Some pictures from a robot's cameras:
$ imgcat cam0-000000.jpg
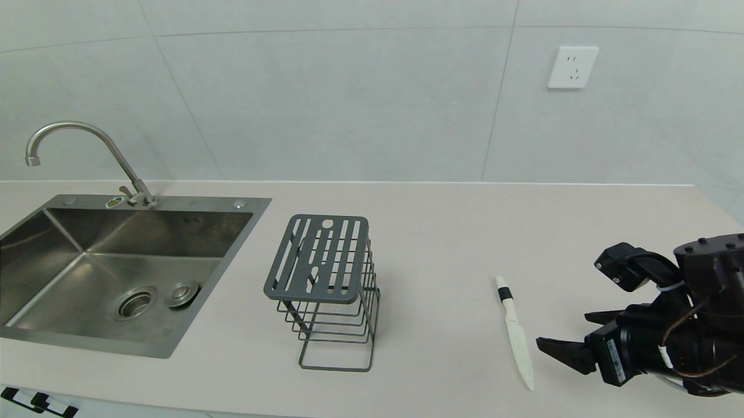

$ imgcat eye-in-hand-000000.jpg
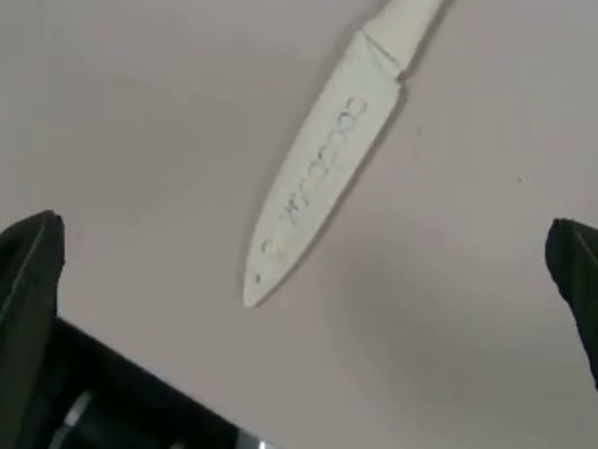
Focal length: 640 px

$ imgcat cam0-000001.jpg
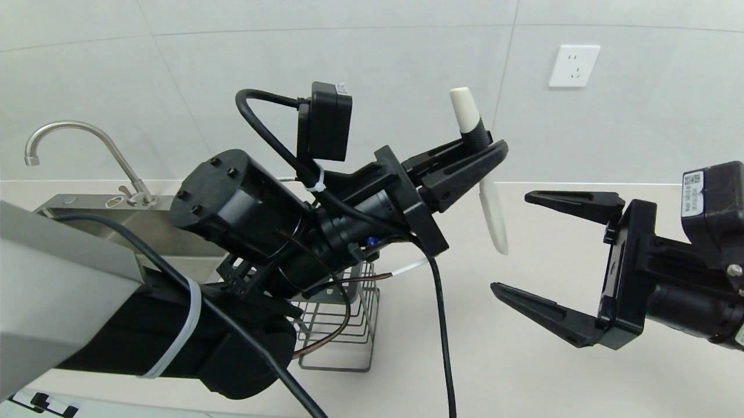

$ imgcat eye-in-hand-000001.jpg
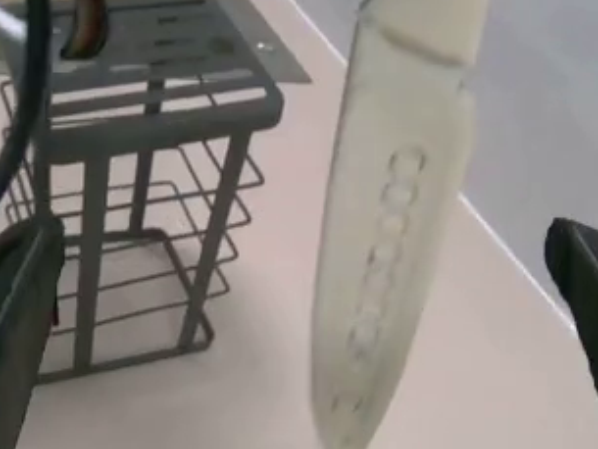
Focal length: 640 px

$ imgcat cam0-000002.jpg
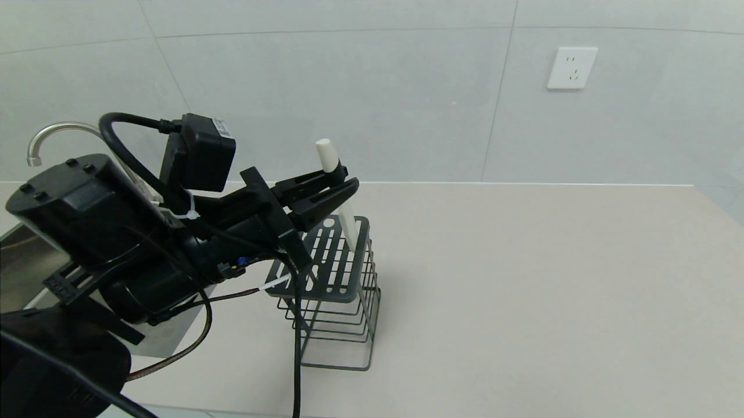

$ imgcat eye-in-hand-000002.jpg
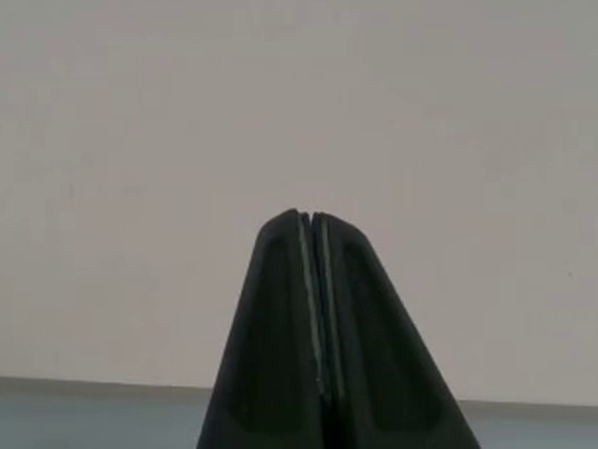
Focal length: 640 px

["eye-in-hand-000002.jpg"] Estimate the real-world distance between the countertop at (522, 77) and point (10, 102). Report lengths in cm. 32.5
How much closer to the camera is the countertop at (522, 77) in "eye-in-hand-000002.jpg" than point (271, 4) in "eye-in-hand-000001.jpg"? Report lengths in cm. 46.6
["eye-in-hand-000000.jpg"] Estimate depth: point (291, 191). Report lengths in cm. 25.0
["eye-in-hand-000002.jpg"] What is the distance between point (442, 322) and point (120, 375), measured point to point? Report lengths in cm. 16.0
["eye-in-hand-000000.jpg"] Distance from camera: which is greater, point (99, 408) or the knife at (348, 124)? point (99, 408)
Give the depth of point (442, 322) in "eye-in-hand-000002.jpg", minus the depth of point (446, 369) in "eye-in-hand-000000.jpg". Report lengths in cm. 7.5
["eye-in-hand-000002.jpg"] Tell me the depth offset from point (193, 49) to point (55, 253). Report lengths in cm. -8.6
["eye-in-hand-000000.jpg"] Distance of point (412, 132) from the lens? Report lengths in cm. 25.2
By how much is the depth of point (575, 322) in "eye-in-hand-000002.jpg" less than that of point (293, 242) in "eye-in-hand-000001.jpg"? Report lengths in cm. 23.0
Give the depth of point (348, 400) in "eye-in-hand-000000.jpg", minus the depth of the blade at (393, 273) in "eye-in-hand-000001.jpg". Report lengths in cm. 11.3
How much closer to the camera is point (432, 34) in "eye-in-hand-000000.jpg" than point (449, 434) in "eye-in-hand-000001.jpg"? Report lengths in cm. 20.3
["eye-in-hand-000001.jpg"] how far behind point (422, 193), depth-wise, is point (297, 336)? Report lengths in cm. 34.5
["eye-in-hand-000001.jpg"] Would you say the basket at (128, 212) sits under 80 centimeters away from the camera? yes
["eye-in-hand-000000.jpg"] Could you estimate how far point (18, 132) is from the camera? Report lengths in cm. 27.1
